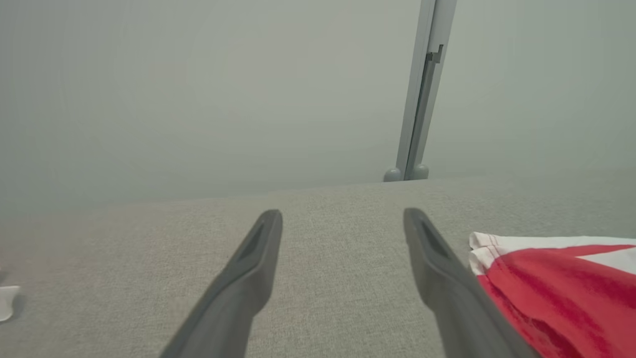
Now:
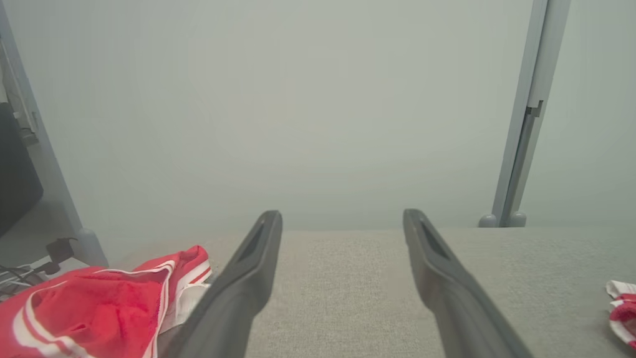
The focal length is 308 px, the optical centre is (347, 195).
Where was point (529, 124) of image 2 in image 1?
[430, 71]
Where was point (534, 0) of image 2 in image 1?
out of view
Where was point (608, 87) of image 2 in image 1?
[505, 32]
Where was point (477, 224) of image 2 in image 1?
[383, 178]
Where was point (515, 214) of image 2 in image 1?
[418, 166]
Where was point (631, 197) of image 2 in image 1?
[522, 145]
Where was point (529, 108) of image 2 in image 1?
[429, 53]
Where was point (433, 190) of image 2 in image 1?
[334, 144]
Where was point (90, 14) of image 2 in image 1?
out of view
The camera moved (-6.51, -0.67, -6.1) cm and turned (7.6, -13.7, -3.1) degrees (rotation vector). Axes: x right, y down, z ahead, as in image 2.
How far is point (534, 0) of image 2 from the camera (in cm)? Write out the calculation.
In image 1: out of view, so can't triangulate
Depth by eye ≈ 55.4 cm
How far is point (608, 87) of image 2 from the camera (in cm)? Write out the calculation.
In image 1: (505, 32)
Lens distortion: too large to triangulate
Depth by eye ≈ 61.9 cm
